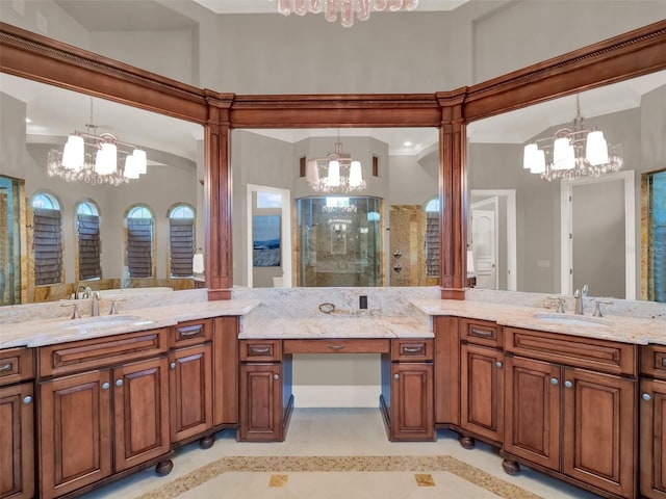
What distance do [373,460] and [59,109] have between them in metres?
3.20

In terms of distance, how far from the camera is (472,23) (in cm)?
309

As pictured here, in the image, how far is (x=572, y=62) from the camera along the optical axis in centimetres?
252

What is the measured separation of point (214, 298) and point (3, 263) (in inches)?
54.3

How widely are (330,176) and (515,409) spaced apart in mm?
2287

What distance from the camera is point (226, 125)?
10.2 feet

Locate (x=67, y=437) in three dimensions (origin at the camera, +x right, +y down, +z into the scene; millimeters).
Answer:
(-1393, 984, 1867)

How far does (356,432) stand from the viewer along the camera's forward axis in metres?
2.74

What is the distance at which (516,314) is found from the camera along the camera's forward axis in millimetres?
2428

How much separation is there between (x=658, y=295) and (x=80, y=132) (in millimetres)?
4055

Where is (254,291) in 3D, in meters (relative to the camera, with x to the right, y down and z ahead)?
(-0.69, 0.37, 3.13)

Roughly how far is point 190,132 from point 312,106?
1.07 m

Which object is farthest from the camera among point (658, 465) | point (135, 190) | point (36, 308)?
point (135, 190)

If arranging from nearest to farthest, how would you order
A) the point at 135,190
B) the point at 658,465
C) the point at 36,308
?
the point at 658,465
the point at 36,308
the point at 135,190

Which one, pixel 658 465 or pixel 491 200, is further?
pixel 491 200

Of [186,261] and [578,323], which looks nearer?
[578,323]

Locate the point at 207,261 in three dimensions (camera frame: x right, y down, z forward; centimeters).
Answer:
(-107, 10, 304)

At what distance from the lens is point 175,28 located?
3035 millimetres

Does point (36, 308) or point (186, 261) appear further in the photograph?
point (186, 261)

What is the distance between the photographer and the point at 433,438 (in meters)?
2.58

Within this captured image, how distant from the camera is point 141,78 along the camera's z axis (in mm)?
2732

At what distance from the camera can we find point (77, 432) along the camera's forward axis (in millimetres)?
1898

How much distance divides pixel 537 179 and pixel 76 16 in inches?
146
